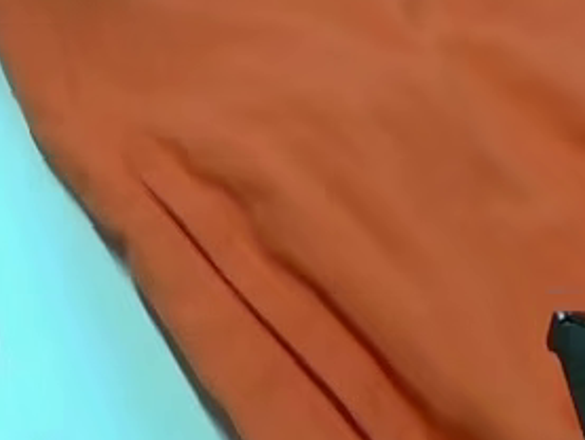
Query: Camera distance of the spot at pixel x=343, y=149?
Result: The range from the camera to the spot at pixel x=343, y=149 is 20.3 centimetres.
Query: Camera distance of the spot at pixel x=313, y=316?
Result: The range from the camera to the spot at pixel x=313, y=316 is 17.9 centimetres.
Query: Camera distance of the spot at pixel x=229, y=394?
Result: The range from the camera to the spot at pixel x=229, y=394 is 16.6 centimetres.
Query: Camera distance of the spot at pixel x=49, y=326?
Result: The range from the camera to the spot at pixel x=49, y=326 is 17.7 centimetres.
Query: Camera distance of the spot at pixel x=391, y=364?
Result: The range from the camera to the spot at pixel x=391, y=364 is 17.0 centimetres.
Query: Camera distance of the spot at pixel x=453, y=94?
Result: The range from the camera to the spot at pixel x=453, y=94 is 22.1 centimetres.
